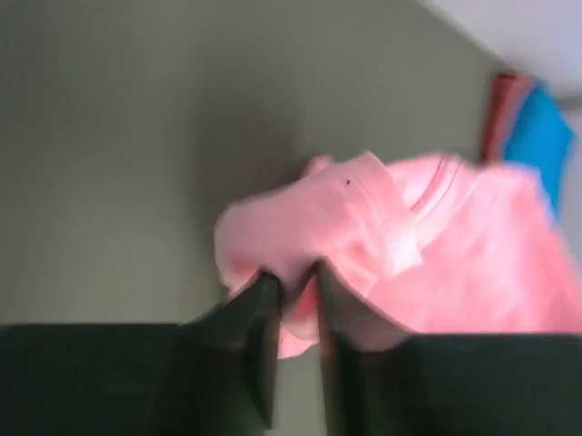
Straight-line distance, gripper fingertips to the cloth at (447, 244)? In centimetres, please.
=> 13.8 cm
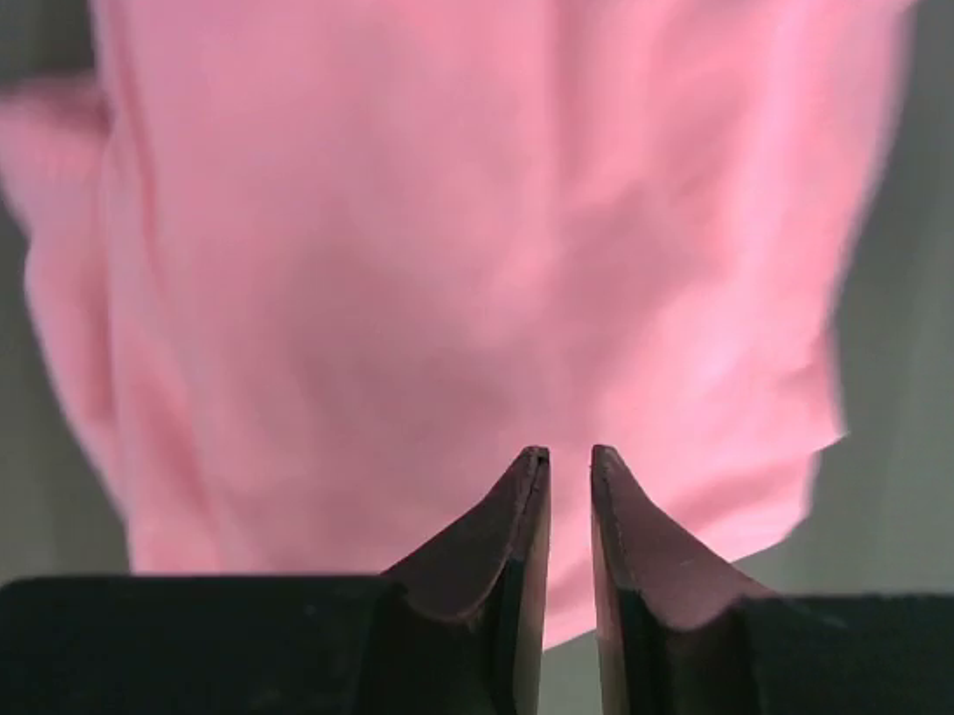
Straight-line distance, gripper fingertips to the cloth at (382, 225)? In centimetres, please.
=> 7.5 cm
